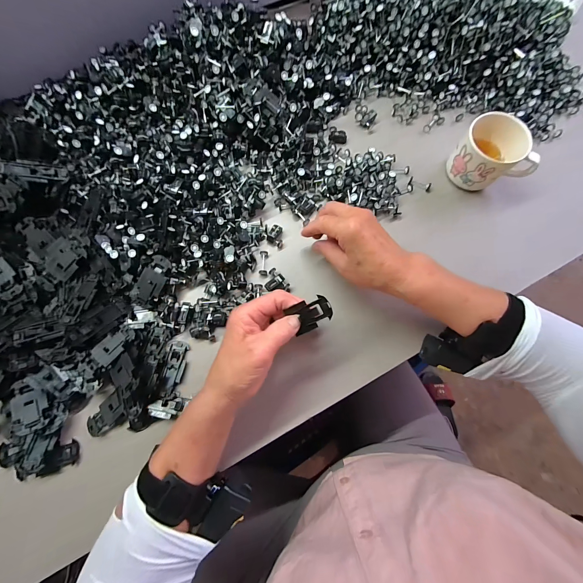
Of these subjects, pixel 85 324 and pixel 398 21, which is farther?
pixel 398 21

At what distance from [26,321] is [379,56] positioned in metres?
0.579

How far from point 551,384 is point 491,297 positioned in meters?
0.095

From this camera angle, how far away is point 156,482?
9.42 inches

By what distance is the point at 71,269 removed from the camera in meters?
0.322

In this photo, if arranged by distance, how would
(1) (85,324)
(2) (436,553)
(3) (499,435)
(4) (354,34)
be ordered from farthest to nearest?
(3) (499,435) → (4) (354,34) → (1) (85,324) → (2) (436,553)

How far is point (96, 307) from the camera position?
0.312m

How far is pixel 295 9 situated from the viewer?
463 millimetres

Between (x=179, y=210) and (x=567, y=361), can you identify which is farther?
(x=179, y=210)

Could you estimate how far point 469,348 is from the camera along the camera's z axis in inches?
11.31

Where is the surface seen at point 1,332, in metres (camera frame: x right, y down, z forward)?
(-0.302, 0.042, 0.282)

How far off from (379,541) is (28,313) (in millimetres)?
419

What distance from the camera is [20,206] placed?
12.41 inches

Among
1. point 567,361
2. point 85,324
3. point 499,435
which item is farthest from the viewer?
point 499,435

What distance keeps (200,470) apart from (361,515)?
171mm

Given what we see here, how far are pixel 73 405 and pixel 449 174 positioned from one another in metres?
0.554

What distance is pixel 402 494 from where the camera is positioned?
0.944ft

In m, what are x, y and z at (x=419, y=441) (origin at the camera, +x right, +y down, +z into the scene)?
(0.232, 0.270, 0.490)

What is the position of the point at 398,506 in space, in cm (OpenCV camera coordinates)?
(10.8, 21.8, 27.5)

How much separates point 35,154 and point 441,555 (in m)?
0.580

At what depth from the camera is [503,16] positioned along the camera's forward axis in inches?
14.23

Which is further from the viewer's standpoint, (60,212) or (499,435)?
(499,435)

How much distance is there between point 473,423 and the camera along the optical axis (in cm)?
95.9
